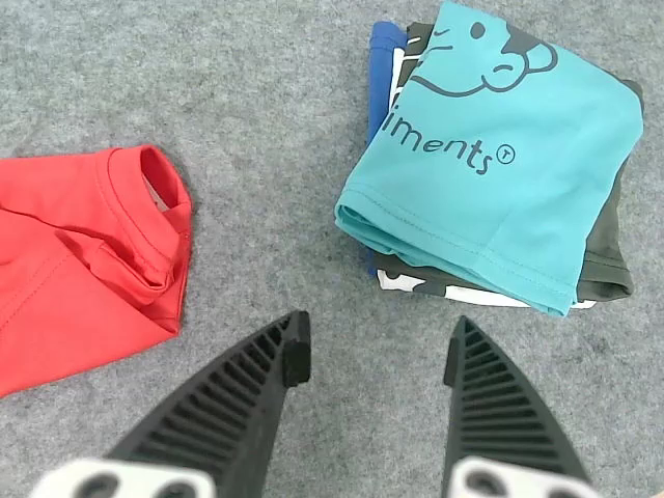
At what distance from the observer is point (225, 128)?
30.9cm

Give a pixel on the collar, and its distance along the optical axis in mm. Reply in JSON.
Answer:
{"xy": [145, 208], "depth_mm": 259}

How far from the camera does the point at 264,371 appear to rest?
0.10 m

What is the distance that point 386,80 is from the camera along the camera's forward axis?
12.17 inches

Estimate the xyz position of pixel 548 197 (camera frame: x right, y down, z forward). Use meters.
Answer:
(0.119, -0.030, 0.272)

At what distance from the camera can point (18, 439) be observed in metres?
0.25

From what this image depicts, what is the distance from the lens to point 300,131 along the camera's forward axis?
1.044 feet

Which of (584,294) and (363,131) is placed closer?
(584,294)

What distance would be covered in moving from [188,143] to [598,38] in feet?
1.11

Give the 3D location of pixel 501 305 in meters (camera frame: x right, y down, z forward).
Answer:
(0.104, 0.037, 0.306)

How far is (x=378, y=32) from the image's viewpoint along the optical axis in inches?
12.26

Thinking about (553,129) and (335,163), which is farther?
(335,163)

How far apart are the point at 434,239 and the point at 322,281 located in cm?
8.1

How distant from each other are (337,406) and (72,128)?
9.35 inches

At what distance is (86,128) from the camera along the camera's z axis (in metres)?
0.29

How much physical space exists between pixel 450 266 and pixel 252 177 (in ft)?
0.46

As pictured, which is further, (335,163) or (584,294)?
(335,163)

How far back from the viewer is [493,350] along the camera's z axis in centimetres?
11.1

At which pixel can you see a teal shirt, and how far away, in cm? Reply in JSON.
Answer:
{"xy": [499, 156], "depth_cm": 27.6}
